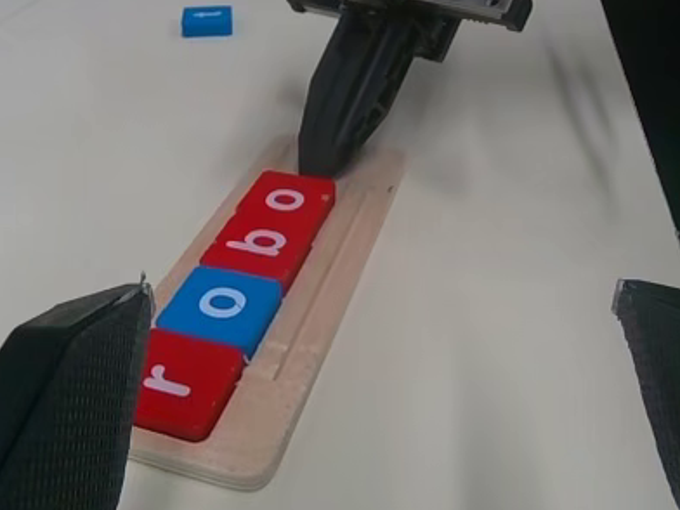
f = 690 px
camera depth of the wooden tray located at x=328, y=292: 0.249 m.
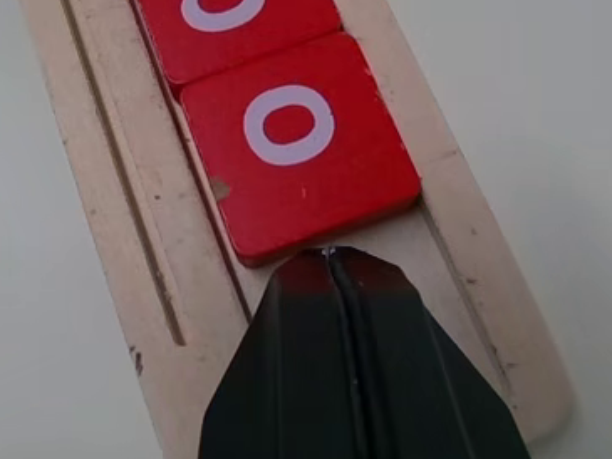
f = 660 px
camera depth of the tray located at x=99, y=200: 0.105 m.
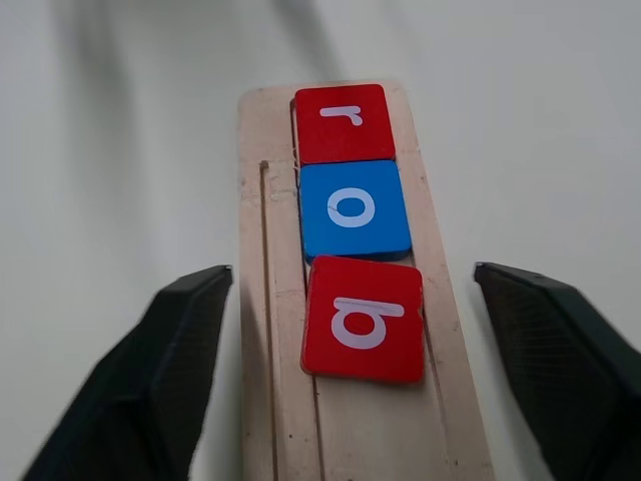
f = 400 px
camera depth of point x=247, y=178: 0.128 m.
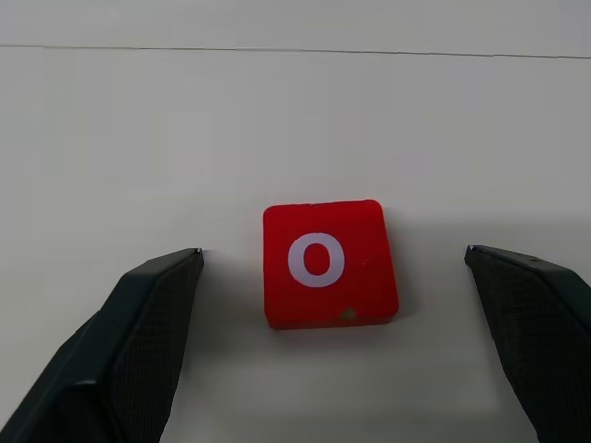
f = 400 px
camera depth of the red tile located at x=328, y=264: 0.092 m.
